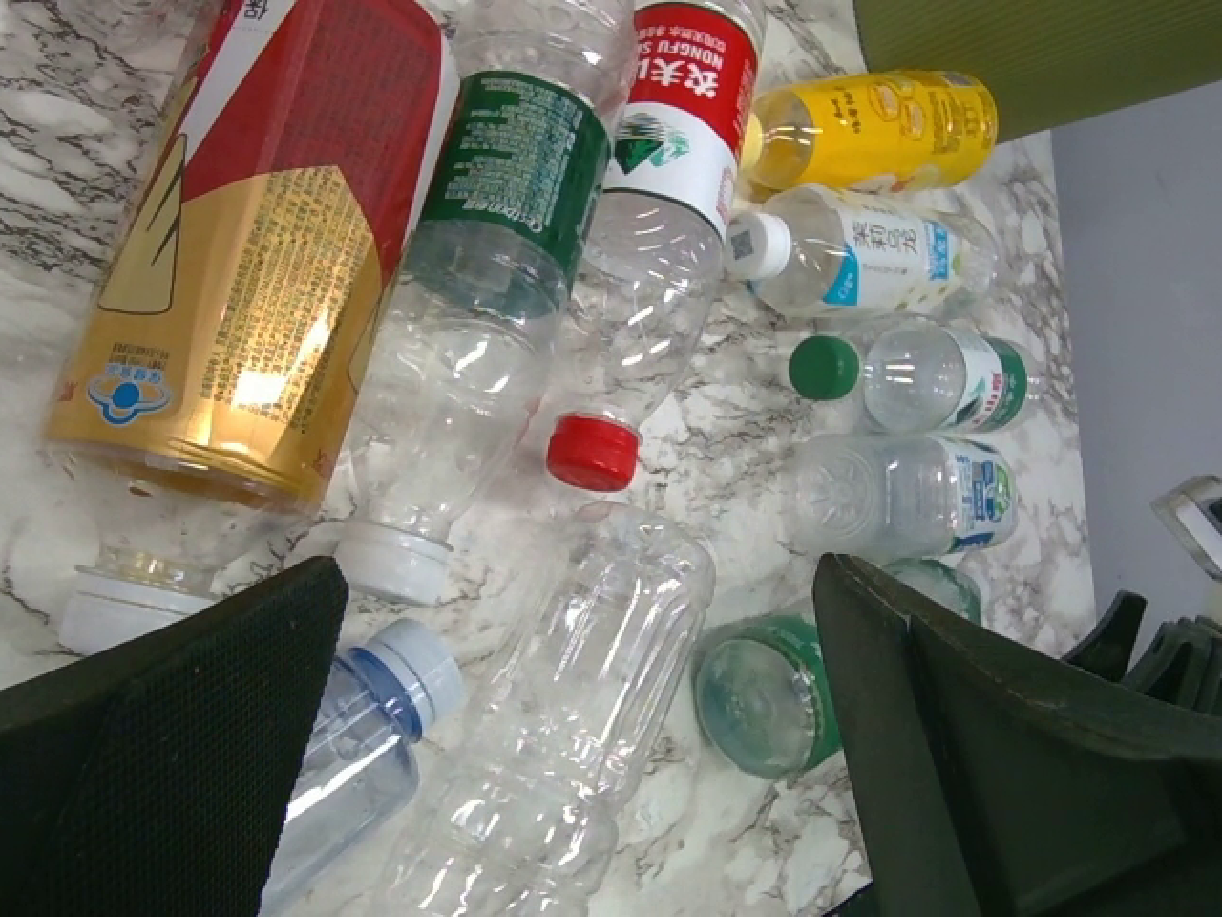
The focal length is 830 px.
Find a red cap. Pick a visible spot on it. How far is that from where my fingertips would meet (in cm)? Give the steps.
Where the fingertips would meet: pixel (576, 572), depth ≈ 14.9 cm
Red cap: pixel (594, 444), depth ≈ 29.0 cm
Ahead = object depth − fingertip depth = 29.0 − 14.9 = 14.1 cm
Right of the fingertips ≈ 0.0 cm
Down from the fingertips ≈ -2.7 cm
Straight-line distance = √(ahead² + right² + down²) = √(14.1² + 0.0² + (-2.7)²) = 14.4 cm
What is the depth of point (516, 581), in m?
0.314
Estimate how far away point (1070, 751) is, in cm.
6.8
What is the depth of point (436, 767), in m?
0.283
